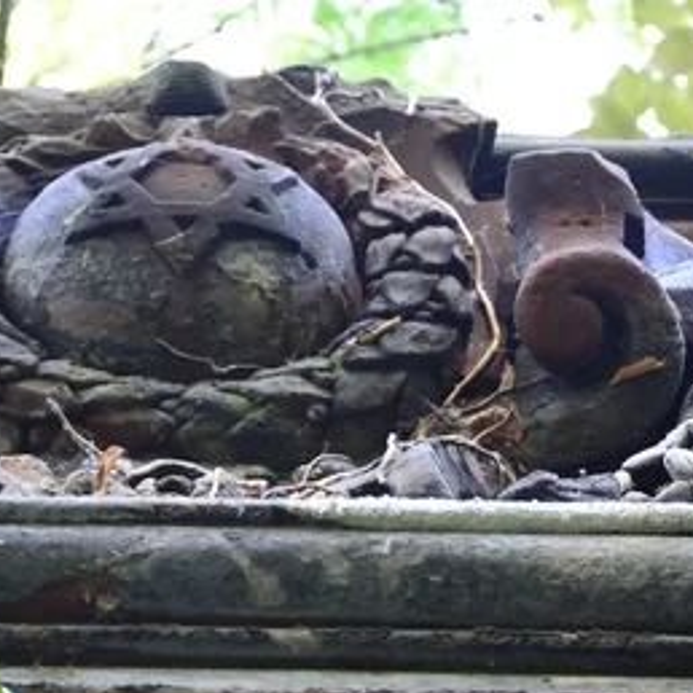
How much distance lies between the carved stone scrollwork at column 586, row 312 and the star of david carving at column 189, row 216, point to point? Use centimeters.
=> Around 22.9 centimeters.
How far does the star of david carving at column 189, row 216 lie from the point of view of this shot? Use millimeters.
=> Around 1675 millimeters.
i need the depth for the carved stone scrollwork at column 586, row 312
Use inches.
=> Around 63.3 inches.
